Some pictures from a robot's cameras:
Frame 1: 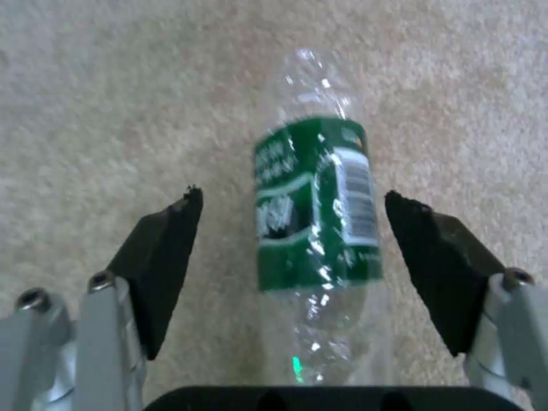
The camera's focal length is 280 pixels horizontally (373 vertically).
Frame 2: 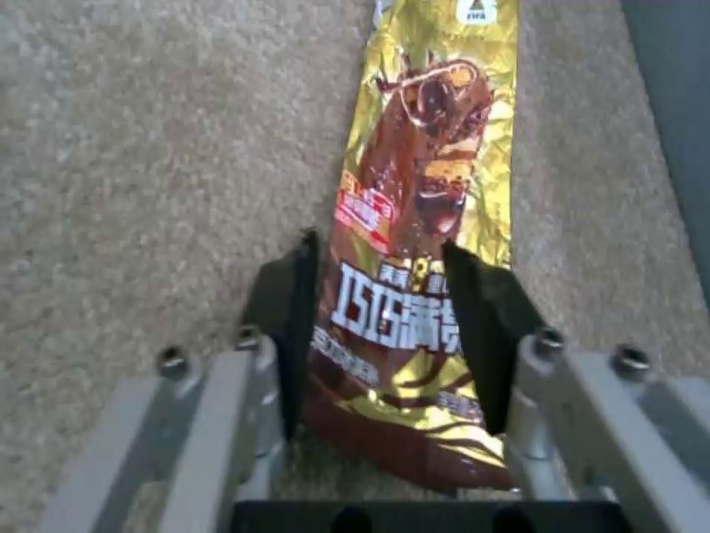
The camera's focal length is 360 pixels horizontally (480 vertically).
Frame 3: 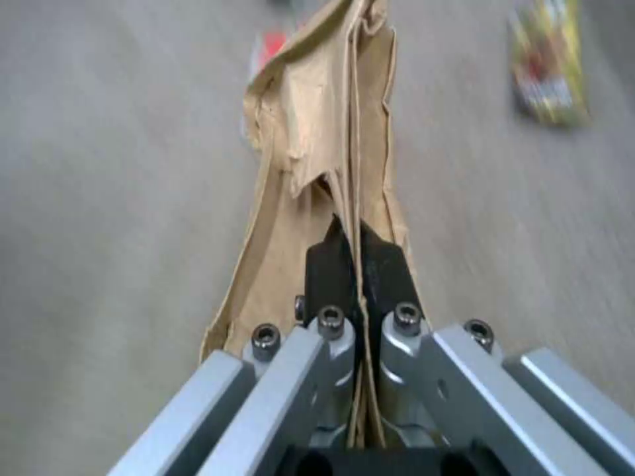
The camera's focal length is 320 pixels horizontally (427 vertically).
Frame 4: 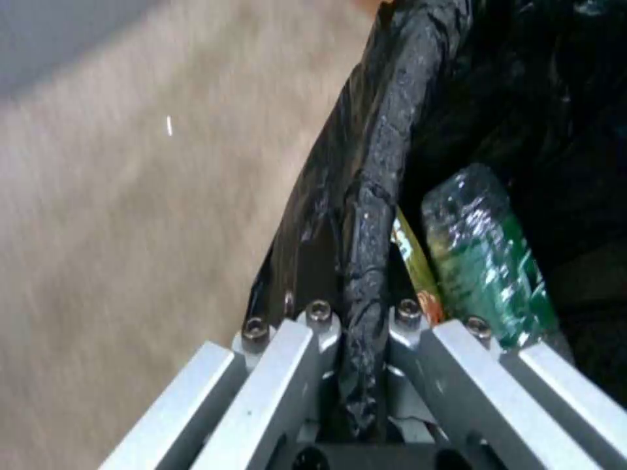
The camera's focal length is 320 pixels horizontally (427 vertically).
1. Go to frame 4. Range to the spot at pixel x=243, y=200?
It's roughly 43.6cm from the lens.
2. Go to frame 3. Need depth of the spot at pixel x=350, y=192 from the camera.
About 12.5cm.
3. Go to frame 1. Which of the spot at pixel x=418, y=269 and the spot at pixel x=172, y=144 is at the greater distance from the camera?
Looks like the spot at pixel x=172, y=144.
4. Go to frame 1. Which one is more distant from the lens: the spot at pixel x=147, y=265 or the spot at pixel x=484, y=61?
The spot at pixel x=484, y=61 sits farther back.
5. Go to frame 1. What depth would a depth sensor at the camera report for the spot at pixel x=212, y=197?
Its depth is about 15.5cm.
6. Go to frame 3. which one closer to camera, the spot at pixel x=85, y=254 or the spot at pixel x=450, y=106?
I'd say the spot at pixel x=85, y=254.
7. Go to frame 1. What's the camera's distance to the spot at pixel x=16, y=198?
It's 13.8cm away.
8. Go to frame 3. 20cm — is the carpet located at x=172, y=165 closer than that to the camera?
Nope
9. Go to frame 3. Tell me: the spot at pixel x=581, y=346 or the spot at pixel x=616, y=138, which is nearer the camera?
That would be the spot at pixel x=581, y=346.
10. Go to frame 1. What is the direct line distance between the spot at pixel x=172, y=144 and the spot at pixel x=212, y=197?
3.4cm or so.
